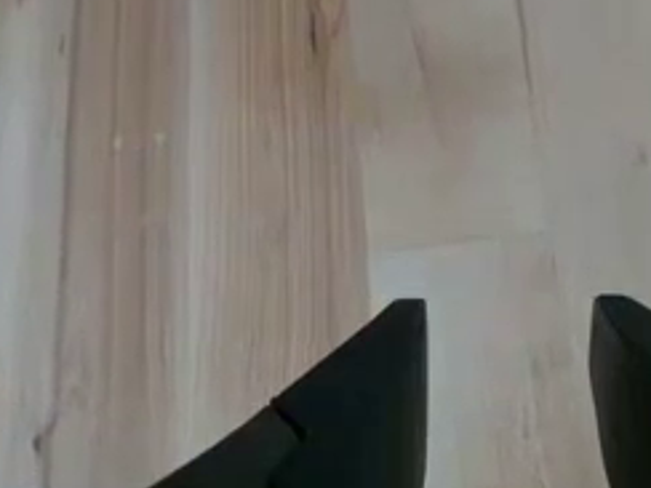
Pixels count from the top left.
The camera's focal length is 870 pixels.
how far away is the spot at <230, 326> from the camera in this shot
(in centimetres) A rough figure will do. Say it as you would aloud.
Twenty-one centimetres.
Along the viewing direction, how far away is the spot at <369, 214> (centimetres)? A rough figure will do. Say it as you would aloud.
Twenty-one centimetres.
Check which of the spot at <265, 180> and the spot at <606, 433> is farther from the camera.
The spot at <265, 180>.
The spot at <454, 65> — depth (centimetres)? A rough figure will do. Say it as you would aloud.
Twenty-two centimetres.
